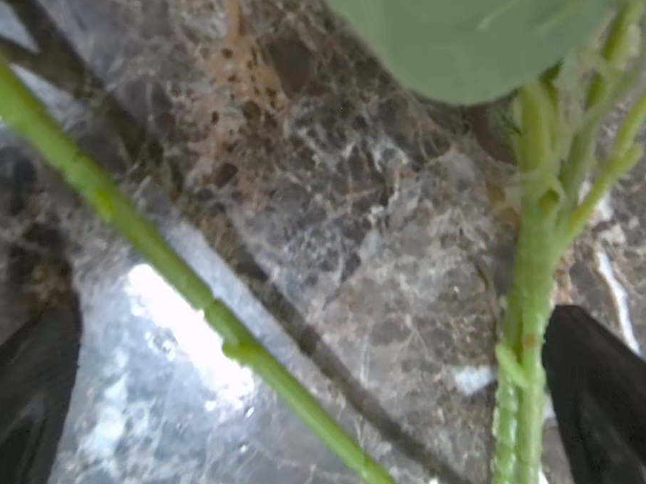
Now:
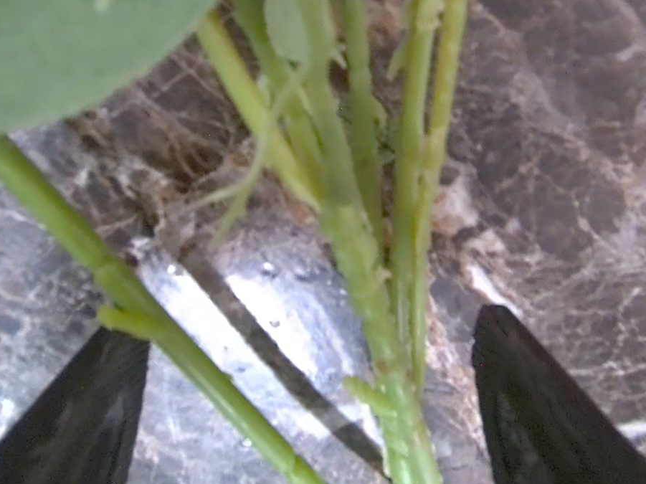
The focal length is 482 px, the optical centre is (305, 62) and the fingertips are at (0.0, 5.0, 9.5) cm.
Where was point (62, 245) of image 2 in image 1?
[320, 206]
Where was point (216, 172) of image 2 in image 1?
[443, 156]
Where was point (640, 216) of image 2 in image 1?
out of view
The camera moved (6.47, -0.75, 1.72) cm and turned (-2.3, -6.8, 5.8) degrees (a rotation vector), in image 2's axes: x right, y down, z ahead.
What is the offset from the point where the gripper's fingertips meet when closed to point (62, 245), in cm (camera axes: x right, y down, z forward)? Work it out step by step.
Same point in image 1: (320, 206)
Lens distortion: small
Without the rotation = (320, 206) rotated by (2.3, 6.8, -5.8) degrees = (391, 182)
Shift in x = 391 - 62 = 329 px
Pixels from centre = 391 - 305 = 86 px
Depth = (focal length · move right - pixels from centre · move ahead) / shift = (482 · 6.47 - 86 · 1.72) / 329 = (3118.54 - 147.92) / 329 = 2970.62 / 329 = 9.0 cm
Right of the camera ≈ -4.5 cm
Down from the camera ≈ 3.2 cm
Offset = (right, down, depth) - fingertips = (-4.5, 3.2, 9.0) - (0.0, 5.0, 9.5) = (-4.5, -1.8, -0.5) cm
Is that point where the fingertips would close? no
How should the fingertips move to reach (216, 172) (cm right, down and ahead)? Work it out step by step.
Same point in image 1: (443, 156)
Lens distortion: small
Without the rotation = (443, 156) rotated by (2.3, 6.8, -5.8) degrees = (514, 122)
Shift in x = 514 - 216 = 298 px
Pixels from centre = 514 - 305 = 209 px
Depth = (focal length · move right - pixels from centre · move ahead) / shift = (482 · 6.47 - 209 · 1.72) / 298 = (3118.54 - 359.48) / 298 = 2759.06 / 298 = 9.3 cm
Right of the camera = (x - centre x) · depth / focal length = (216 - 305) · 9.3 / 482 = -1.7 cm
Down from the camera = (y - centre y) · depth / focal length = (172 - 62) · 9.3 / 482 = 2.1 cm
Offset = (right, down, depth) - fingertips = (-1.7, 2.1, 9.3) - (0.0, 5.0, 9.5) = (-1.7, -2.9, -0.2) cm
Is that point where the fingertips would close? no
